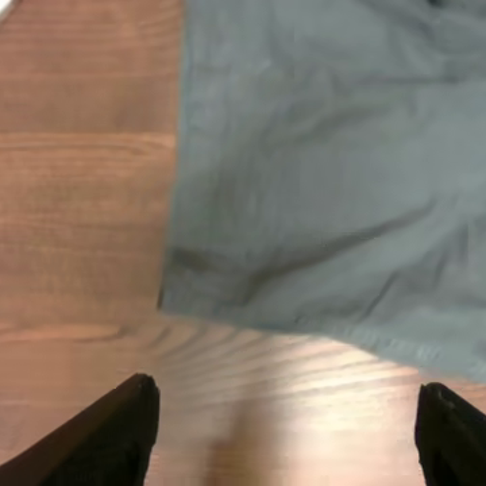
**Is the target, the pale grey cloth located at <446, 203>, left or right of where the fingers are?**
Right.

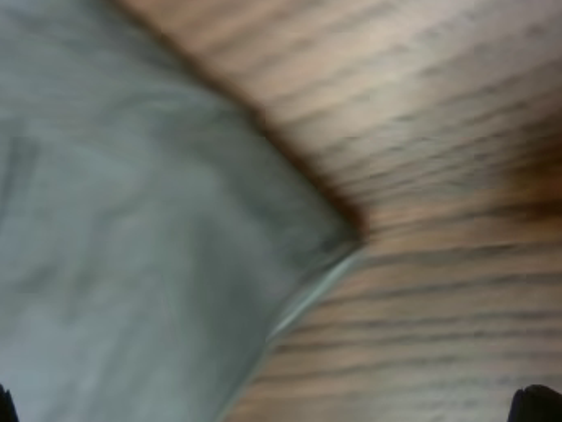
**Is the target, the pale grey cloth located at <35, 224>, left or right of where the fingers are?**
Left.

